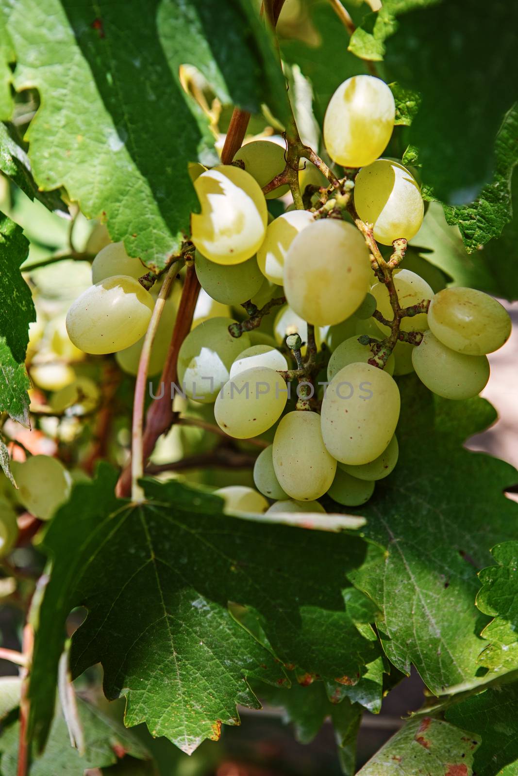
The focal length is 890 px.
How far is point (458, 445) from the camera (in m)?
0.247
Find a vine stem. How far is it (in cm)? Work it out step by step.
Pixel: (141, 387)
Endpoints: (131, 499), (173, 262)
Size in the image = sqrt((173 - 131)**2 + (499 - 262)**2) = 241 px
Real size ~ 5.7 cm
Depth = focal length * real size / size in the image = 890 * 5.7 / 241 = 21.0 cm
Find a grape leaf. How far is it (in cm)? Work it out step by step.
Pixel: (188, 610)
Endpoints: (45, 597), (377, 647)
Size in the image = sqrt((377 - 45)**2 + (647 - 597)**2) = 336 px
Real size ~ 7.8 cm
Depth = focal length * real size / size in the image = 890 * 7.8 / 336 = 20.7 cm
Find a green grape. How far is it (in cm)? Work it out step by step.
Pixel: (327, 271)
Endpoints: (317, 325), (335, 219)
Size in the image = sqrt((335 - 317)**2 + (325 - 219)**2) = 108 px
Real size ~ 2.2 cm
Depth = focal length * real size / size in the image = 890 * 2.2 / 108 = 18.1 cm
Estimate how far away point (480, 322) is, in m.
0.198
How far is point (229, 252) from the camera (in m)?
0.194
